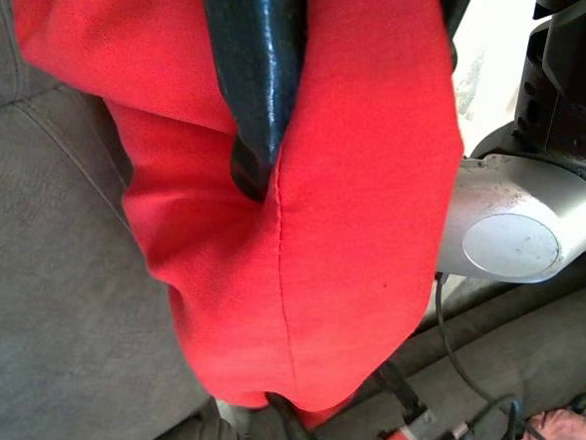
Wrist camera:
Which object, point [568, 57] or point [282, 255], has more distance to the camera? -> Point [568, 57], by depth.
If I'm looking through this camera, how far away is point [72, 316]? -> 39.0 centimeters or so.
For this image, determine the depth of point [74, 335]. -> The depth is 40.0 centimeters.
Depth to point [5, 134], please. -> I'd say 31.1 centimeters.
Tell me how far into the scene point [184, 163] sits, measured from the camera. -> About 11.6 centimeters.
Guess how far point [139, 63] is from the lens. -> It's roughly 9.3 centimeters from the lens.
